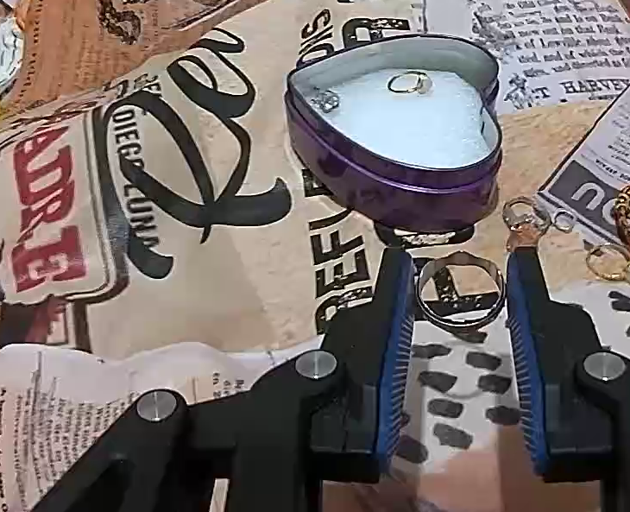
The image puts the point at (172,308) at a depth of 22 cm.
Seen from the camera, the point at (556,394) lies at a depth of 8 cm.
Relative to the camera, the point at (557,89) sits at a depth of 25 cm.
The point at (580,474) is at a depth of 7 cm.
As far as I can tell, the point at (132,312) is 22 cm from the camera.
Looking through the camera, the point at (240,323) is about 21 cm away.
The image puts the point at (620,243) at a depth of 20 cm.
